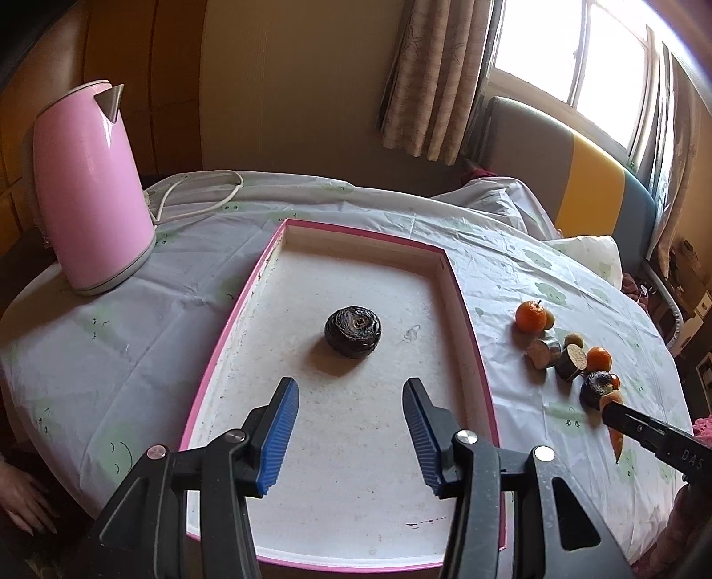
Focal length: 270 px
The distance between the lens and the dark round fruit near column 352, row 330 is 8 inches.
The pink-rimmed tray appears at a camera distance of 5 inches.
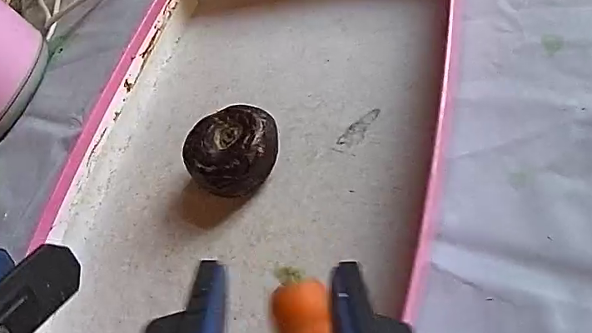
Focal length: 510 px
The distance between the lens and the dark wrinkled fruit near column 230, row 151 is 9 inches.
The small orange carrot appears at a camera distance of 6 inches.
